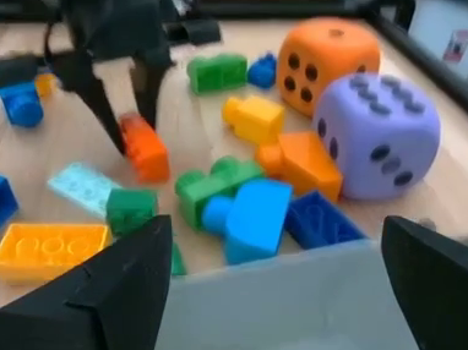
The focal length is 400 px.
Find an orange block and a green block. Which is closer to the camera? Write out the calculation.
Orange block: pixel (146, 149), depth ≈ 31.3 cm
Green block: pixel (217, 72), depth ≈ 43.8 cm
Depths: 31.3 < 43.8
Closer: orange block
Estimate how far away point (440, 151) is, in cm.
39.3
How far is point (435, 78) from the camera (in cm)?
49.8
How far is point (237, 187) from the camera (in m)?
0.293
